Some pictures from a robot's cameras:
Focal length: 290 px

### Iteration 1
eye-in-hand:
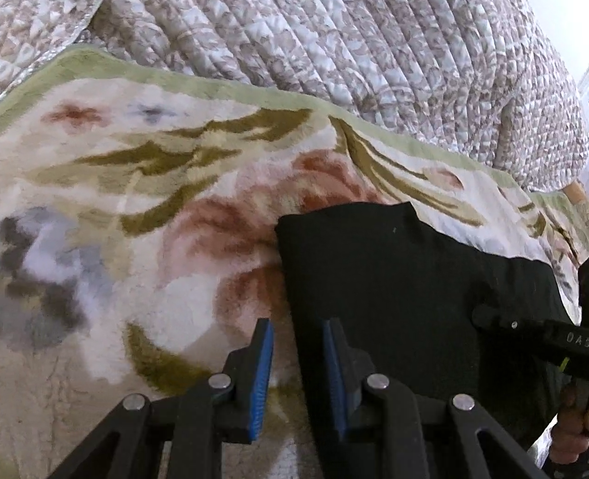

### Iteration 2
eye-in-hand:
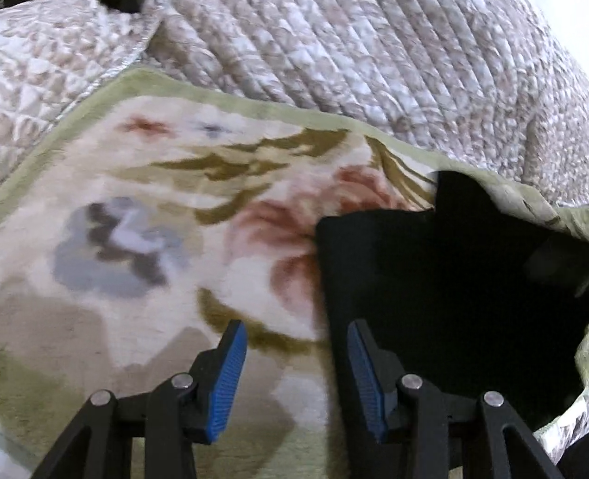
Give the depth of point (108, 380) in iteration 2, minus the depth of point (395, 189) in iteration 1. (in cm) -20.4 centimetres.
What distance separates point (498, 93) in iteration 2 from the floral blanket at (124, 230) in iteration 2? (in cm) 63.6 centimetres.
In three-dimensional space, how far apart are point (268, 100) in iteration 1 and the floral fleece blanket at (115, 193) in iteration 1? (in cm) 24.8 centimetres.
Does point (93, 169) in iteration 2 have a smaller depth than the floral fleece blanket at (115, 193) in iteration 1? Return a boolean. False
